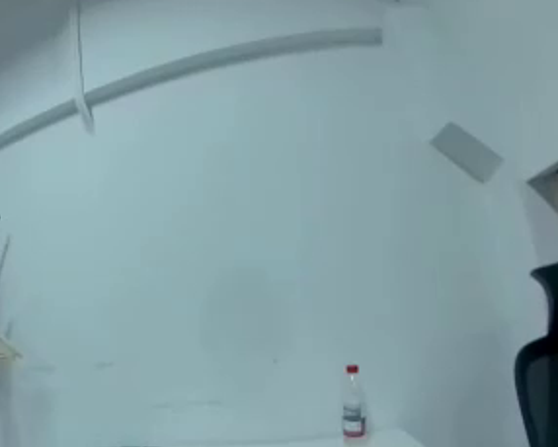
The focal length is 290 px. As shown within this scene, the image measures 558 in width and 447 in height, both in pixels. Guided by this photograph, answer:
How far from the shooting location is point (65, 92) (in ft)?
3.630

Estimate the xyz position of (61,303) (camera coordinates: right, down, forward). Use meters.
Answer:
(-0.790, 0.278, 0.859)

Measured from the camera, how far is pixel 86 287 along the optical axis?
0.890 m

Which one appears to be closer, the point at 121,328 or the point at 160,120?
the point at 121,328

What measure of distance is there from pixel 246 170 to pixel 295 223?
9.84 inches

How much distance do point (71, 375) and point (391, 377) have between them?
3.641ft

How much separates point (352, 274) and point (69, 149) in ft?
3.996

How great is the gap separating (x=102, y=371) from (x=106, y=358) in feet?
0.177

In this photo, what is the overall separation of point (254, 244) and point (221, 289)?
18.3cm

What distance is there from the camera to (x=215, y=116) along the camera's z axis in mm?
1150

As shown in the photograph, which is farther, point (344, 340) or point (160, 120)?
point (160, 120)

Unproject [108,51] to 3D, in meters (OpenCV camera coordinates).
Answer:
(-0.697, -0.856, 1.188)

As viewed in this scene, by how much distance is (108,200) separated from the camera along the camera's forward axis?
1.006m

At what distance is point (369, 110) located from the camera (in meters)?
1.210

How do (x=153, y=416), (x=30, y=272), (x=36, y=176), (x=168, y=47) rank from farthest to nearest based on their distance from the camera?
(x=168, y=47)
(x=36, y=176)
(x=30, y=272)
(x=153, y=416)

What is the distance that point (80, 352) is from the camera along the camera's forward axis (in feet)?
2.657

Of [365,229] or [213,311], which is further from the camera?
[365,229]

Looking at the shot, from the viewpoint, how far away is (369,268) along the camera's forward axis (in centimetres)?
101.0

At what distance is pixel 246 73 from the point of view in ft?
4.037

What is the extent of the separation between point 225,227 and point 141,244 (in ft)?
0.993

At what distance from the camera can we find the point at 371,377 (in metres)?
0.902

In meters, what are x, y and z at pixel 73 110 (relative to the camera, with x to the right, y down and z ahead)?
(-0.865, -0.578, 1.125)

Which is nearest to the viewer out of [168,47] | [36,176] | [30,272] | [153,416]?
[153,416]
